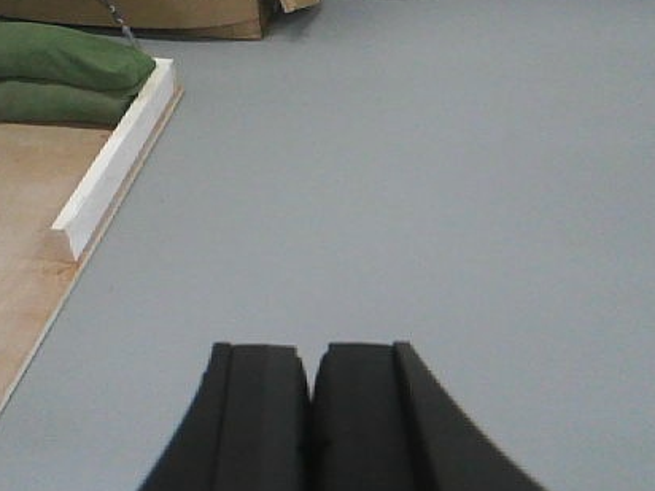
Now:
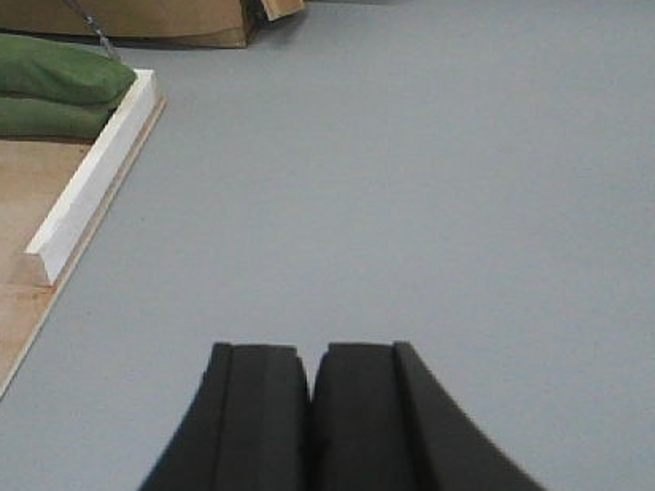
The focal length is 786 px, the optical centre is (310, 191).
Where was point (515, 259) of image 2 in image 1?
[522, 243]
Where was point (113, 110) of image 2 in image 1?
[134, 97]
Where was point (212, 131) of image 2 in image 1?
[229, 118]
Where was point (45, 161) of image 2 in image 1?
[68, 145]
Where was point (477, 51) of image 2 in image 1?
[488, 45]
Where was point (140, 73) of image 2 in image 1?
[160, 62]
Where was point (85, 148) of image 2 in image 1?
[106, 133]
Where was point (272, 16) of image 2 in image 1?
[288, 9]
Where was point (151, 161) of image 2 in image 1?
[170, 146]
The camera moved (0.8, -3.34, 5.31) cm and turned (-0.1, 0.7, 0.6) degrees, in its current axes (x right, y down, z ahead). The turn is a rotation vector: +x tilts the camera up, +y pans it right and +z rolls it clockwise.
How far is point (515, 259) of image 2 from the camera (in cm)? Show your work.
In image 1: (522, 243)
Lens distortion: small
With the camera's turn undone = (522, 243) rotated by (0.1, -0.7, -0.6) degrees = (512, 239)
Parallax in y = 239 - 259 = -20 px
Pixels from centre = 239 - 191 = 48 px
Depth = (focal length * move down - pixels from centre * move ahead) / parallax = (786 * (-3.34) - 48 * 5.31) / (-20) = (-2625.24 - 254.88) / (-20) = -2880.12 / (-20) = 144.0 cm
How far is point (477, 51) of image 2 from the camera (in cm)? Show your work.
In image 1: (488, 45)
Lens distortion: small
With the camera's turn undone = (488, 45) rotated by (0.1, -0.7, -0.6) degrees = (476, 42)
Parallax in y = 42 - 51 = -9 px, too small to triangulate
Depth by eye: about 212.4 cm
